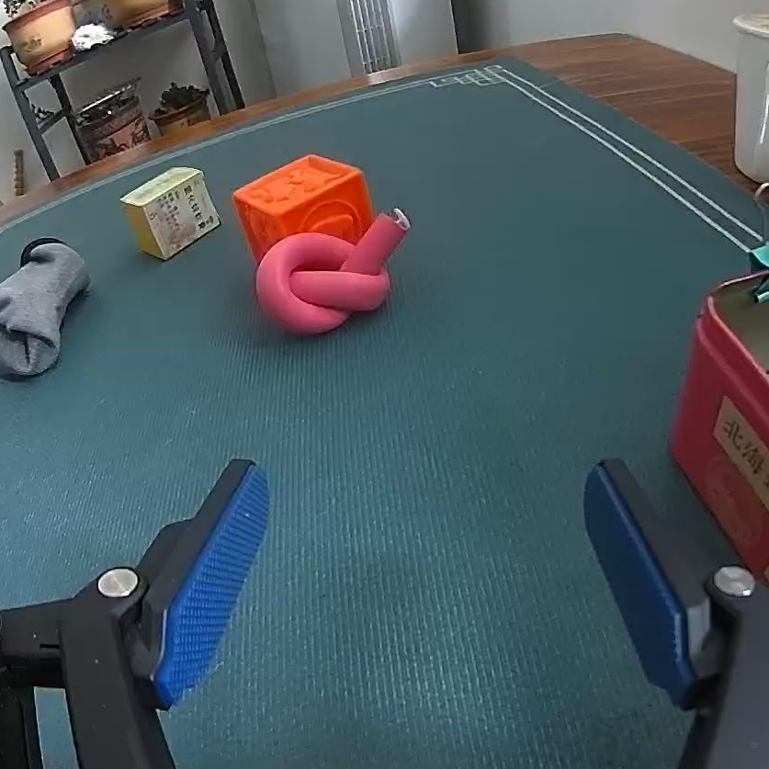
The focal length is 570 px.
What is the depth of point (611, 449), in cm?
18.3
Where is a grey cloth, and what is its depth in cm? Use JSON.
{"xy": [15, 313], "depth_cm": 26.6}
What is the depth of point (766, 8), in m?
0.423
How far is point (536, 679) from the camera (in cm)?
12.7
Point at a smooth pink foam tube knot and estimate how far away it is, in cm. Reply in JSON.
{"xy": [316, 280], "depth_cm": 24.9}
